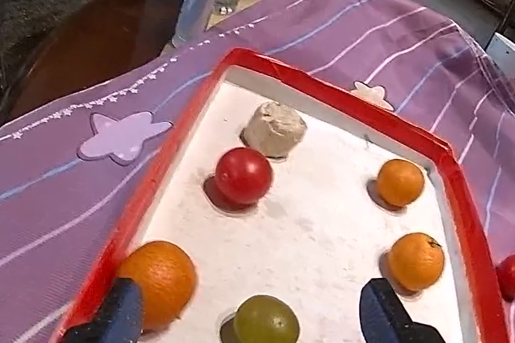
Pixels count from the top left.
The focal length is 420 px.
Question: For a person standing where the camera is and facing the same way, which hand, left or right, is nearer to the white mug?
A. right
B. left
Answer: A.

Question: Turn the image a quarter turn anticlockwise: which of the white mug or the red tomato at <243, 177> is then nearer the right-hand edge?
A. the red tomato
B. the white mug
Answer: A.

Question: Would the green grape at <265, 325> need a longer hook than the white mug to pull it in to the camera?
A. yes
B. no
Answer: B.

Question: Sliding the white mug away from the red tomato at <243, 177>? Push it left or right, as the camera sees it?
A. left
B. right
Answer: B.

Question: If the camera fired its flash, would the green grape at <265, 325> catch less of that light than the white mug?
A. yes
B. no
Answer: B.

